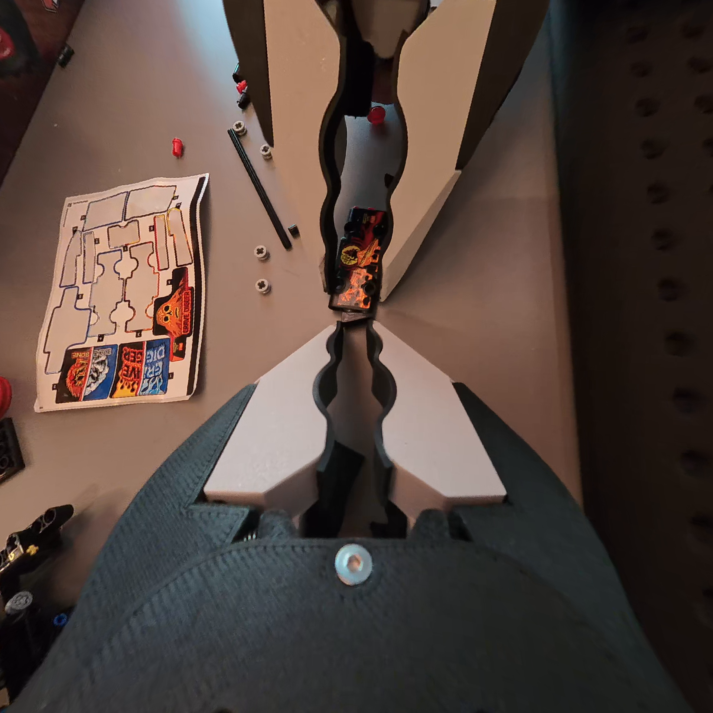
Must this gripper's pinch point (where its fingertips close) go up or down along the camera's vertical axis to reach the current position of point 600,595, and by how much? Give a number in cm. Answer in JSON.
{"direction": "down", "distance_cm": 5.4}

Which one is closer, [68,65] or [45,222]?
[45,222]

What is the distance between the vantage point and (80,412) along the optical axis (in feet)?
0.556

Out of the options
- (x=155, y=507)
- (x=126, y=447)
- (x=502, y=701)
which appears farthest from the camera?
(x=126, y=447)

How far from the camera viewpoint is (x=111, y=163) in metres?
0.205

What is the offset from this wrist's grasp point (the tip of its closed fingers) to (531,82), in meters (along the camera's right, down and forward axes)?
(0.098, -0.138, 0.016)

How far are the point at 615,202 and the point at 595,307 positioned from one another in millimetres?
46

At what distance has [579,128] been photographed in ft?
0.475

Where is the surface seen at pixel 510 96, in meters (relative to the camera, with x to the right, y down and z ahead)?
(0.087, -0.146, 0.168)

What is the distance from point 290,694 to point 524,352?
14.2 cm

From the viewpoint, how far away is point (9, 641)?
0.413ft

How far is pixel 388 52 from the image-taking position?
108 mm

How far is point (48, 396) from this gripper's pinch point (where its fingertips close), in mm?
180

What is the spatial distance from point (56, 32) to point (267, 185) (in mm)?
234

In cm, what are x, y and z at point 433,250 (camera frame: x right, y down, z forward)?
(4.1, -5.6, 15.7)

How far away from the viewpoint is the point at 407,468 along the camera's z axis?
0.225 ft

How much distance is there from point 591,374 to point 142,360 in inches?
8.85

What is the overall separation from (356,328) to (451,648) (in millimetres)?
128

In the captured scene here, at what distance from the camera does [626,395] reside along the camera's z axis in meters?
0.116

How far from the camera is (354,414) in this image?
0.147 meters

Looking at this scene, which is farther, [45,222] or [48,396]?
[45,222]

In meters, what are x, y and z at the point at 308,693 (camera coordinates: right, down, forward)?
(-0.006, 0.042, 0.037)

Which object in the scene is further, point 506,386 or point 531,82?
point 531,82

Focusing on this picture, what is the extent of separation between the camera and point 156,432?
160 millimetres

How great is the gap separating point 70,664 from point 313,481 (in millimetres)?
44

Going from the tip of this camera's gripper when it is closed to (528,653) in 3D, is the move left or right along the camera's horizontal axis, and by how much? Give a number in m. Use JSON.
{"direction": "right", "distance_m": 0.023}

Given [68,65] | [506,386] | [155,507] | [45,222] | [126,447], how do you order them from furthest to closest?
[68,65] > [45,222] > [126,447] > [506,386] > [155,507]
